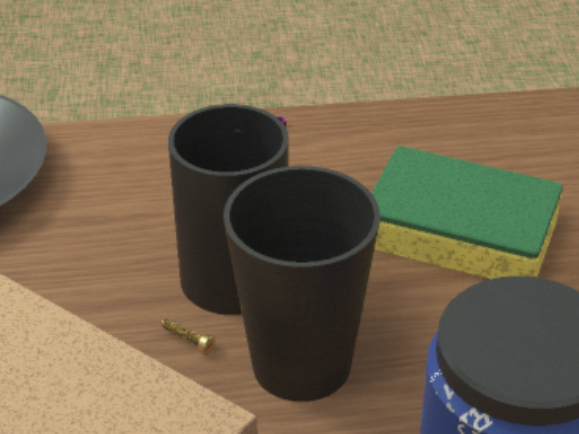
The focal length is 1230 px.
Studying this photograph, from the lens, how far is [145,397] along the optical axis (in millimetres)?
628

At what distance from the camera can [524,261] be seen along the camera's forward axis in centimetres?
72.7

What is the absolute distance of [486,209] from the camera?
2.462 ft

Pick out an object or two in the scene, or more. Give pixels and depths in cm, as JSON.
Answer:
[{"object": "sponge", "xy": [464, 214], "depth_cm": 74.7}, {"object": "mug", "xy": [208, 192], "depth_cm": 66.8}, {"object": "bolt", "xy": [192, 337], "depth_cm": 70.3}, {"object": "cup", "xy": [301, 297], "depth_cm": 61.1}]

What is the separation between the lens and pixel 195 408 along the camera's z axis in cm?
62.2

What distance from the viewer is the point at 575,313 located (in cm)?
53.9

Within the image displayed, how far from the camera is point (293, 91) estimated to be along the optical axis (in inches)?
82.44

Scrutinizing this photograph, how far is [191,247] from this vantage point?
704mm
